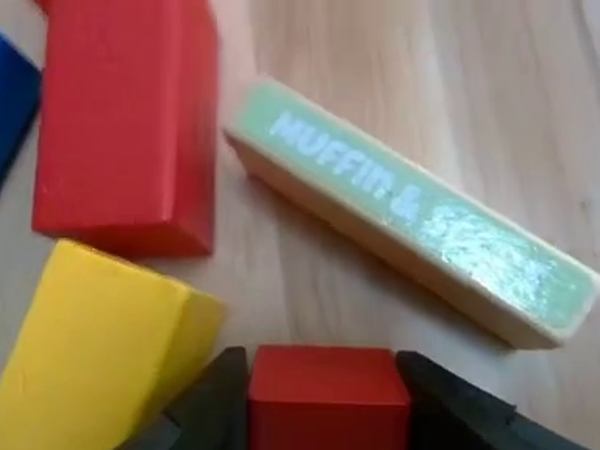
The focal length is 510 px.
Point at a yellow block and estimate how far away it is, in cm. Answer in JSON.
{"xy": [88, 363], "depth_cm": 7.9}
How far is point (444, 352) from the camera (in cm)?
10.1
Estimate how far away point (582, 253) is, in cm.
10.0
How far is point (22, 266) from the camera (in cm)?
11.5
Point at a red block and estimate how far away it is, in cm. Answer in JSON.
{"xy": [328, 425], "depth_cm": 8.2}
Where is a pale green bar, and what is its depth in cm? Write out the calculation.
Pixel: (416, 211)
Endpoints: (235, 115), (581, 325)
Span in pixels = √((581 − 235)² + (325 − 115)²) = 405 px
Real span ≈ 6.4 cm
Depth = focal length × real span / span in pixels = 510 × 6.4 / 405 = 8.1 cm
